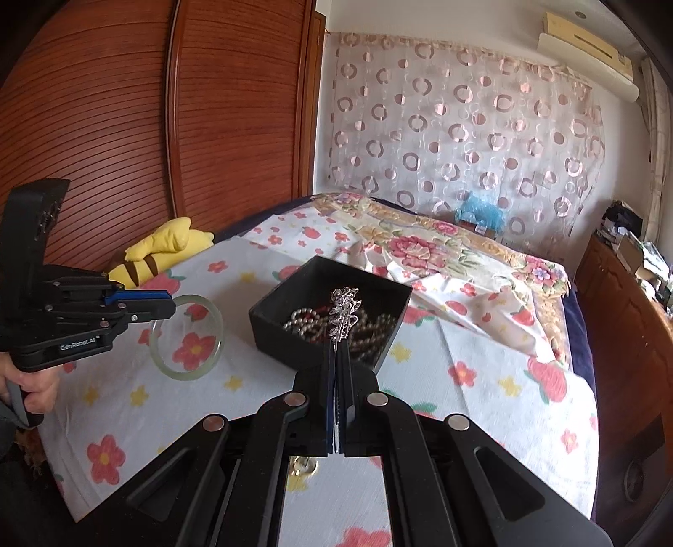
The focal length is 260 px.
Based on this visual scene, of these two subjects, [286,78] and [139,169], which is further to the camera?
[286,78]

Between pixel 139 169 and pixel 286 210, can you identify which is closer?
pixel 139 169

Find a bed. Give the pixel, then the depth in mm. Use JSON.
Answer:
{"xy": [442, 248], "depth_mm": 1100}

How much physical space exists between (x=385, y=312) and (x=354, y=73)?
86.26 inches

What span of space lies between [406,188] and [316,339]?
1960 millimetres

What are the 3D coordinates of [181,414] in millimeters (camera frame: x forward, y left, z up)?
(191, 145, -123)

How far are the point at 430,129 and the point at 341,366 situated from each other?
2.042m

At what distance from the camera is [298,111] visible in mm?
1085

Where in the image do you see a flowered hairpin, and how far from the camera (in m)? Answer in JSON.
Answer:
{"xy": [345, 311], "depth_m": 0.149}

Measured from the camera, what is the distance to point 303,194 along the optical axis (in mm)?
1428

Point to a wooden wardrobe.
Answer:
(125,126)

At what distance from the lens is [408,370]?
0.257 meters

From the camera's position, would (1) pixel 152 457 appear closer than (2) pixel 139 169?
Yes

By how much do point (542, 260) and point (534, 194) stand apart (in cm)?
76.3

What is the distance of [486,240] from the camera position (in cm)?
115.6

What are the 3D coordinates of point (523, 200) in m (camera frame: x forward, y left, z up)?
(1.484, -1.394, 0.619)

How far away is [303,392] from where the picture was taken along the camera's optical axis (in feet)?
0.280

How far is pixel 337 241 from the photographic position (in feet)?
3.445

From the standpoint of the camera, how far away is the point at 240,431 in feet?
0.223

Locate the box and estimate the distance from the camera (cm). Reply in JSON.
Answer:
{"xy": [274, 332], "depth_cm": 22.9}

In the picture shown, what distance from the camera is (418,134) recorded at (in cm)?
166.9
